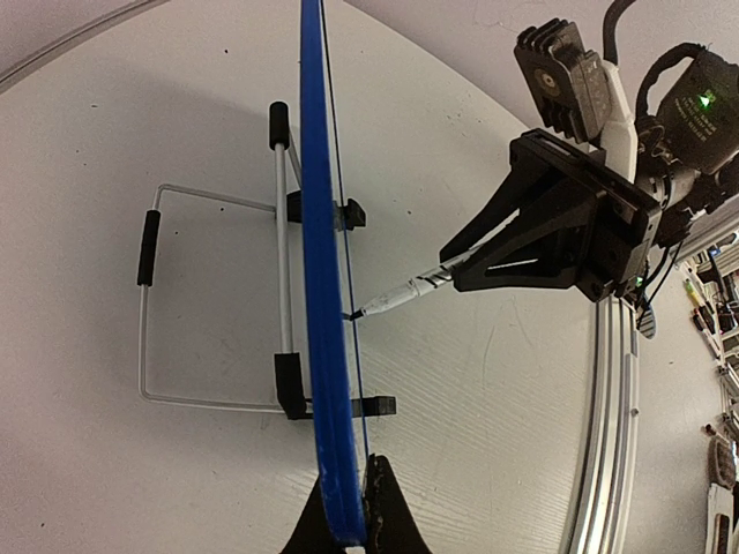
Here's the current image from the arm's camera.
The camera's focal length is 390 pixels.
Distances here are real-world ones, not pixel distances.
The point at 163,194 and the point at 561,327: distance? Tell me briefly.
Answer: 0.435 m
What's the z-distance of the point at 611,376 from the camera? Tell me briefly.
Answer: 0.405 m, roughly.
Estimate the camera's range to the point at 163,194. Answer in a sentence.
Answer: It's about 0.285 m away.
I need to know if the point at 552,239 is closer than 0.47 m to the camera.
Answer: yep
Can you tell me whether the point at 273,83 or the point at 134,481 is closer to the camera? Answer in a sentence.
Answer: The point at 134,481 is nearer.
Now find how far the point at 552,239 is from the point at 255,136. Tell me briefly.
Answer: 0.277 m or so.
